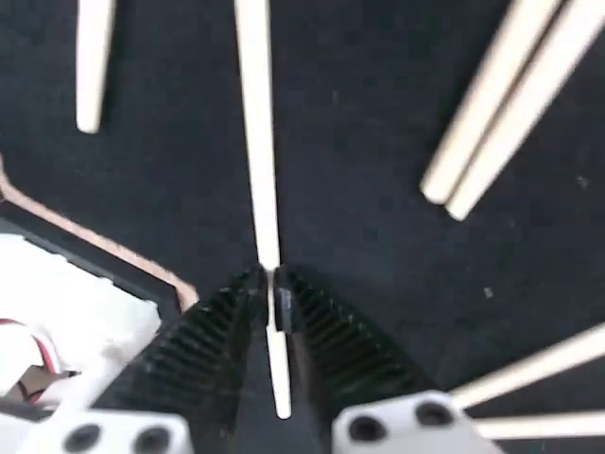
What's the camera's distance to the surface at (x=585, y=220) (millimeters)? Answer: It's roughly 100 mm from the lens.
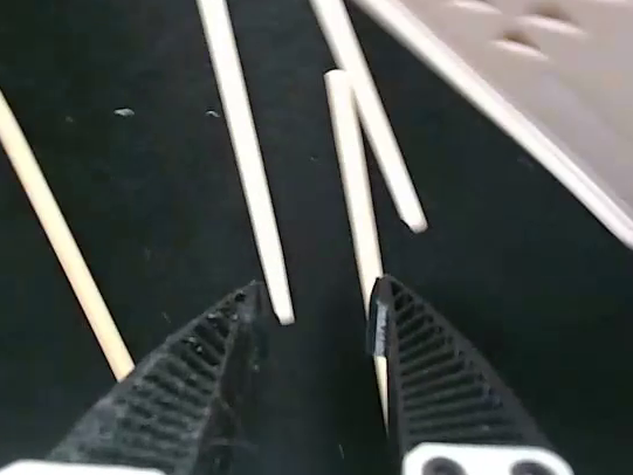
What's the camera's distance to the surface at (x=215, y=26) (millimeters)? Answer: It's roughly 160 mm from the lens.
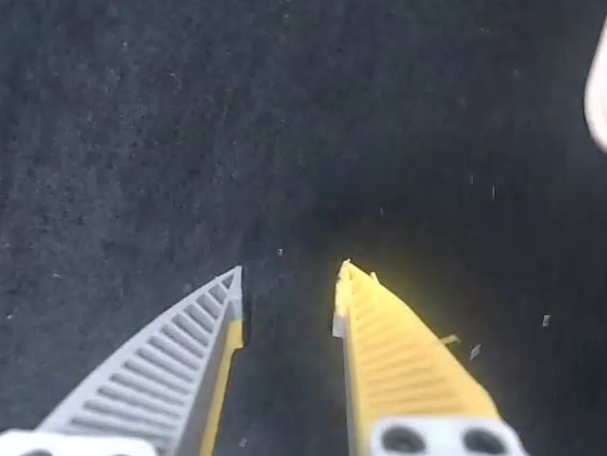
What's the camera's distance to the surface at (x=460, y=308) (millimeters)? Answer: It's roughly 168 mm from the lens.
